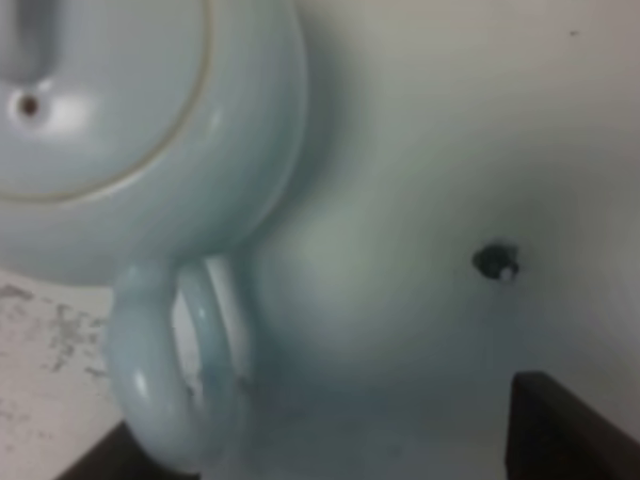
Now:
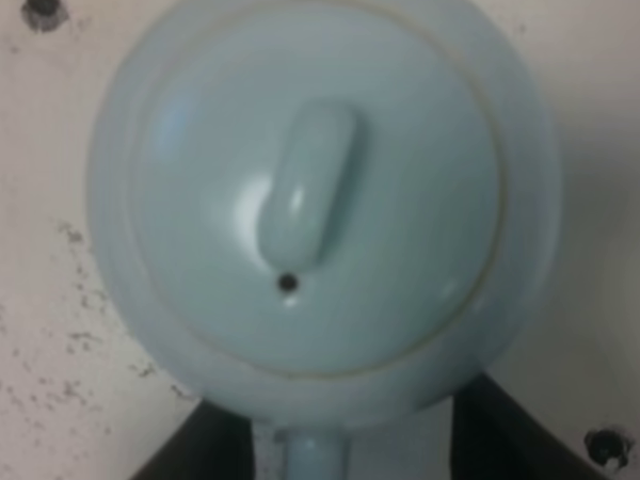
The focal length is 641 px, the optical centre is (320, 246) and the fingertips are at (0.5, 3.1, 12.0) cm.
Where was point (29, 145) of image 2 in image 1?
out of view
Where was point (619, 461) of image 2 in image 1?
[511, 269]
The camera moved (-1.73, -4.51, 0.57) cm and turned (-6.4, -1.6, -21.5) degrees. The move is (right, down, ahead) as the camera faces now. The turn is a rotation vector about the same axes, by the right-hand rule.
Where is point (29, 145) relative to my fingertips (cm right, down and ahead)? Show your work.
In image 1: out of view, so can't triangulate
Depth by eye ≈ 15.5 cm
Right of the camera = (x - centre x) × depth / focal length = (29 - 320) × 15.5 / 641 = -7.0 cm
Down from the camera = (y - centre y) × depth / focal length = (145 - 246) × 15.5 / 641 = -2.4 cm
Offset = (right, down, depth) - fingertips = (-7.0, -2.4, 15.5) - (0.5, 3.1, 12.0) = (-7.5, -5.5, 3.5) cm
If I closed now, would that point be between the fingertips? no
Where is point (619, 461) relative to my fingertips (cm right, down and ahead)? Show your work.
In image 1: (511, 269)
Lens distortion: small
Without the rotation = (511, 269) rotated by (6.4, 1.6, 21.5) degrees = (521, 271)
Shift in y = 271 - 461 = -190 px
Pixels from centre = 271 - 246 = 25 px
Depth = (focal length × move down - pixels from centre × move ahead) / shift = (641 × (-4.51) - 25 × 0.57) / (-190) = (-2890.91 - 14.25) / (-190) = -2905.16 / (-190) = 15.3 cm
Right of the camera = (x - centre x) × depth / focal length = (619 - 320) × 15.3 / 641 = 7.1 cm
Down from the camera = (y - centre y) × depth / focal length = (461 - 246) × 15.3 / 641 = 5.1 cm
Offset = (right, down, depth) - fingertips = (7.1, 5.1, 15.3) - (0.5, 3.1, 12.0) = (6.6, 2.0, 3.3) cm
If I closed now, would that point be between the fingertips? no
